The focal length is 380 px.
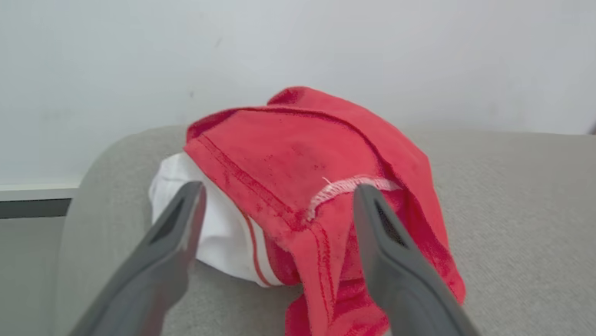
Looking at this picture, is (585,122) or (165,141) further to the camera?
(585,122)

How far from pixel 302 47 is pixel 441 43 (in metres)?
0.275

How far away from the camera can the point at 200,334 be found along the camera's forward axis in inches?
7.96

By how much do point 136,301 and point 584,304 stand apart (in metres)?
0.314

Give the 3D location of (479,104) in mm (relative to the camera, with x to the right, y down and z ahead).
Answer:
(401, -140, 837)

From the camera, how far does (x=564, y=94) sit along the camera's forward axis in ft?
2.992

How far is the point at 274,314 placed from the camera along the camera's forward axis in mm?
211

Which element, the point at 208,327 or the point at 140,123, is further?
the point at 140,123

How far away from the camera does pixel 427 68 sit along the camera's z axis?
730 millimetres

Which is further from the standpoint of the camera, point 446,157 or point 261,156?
point 446,157

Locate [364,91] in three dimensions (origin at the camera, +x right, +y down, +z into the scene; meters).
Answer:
(0.125, -0.146, 0.713)

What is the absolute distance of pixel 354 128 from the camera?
0.605 feet

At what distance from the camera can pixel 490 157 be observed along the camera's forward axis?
426 millimetres

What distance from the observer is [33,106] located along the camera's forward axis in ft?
1.710

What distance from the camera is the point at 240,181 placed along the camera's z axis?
0.181 meters

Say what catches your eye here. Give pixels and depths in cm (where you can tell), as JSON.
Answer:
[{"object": "red garment", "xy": [310, 190]}, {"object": "seat", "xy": [561, 264], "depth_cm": 29.6}]

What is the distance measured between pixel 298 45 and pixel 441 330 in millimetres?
593

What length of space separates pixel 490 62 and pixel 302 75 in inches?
16.07
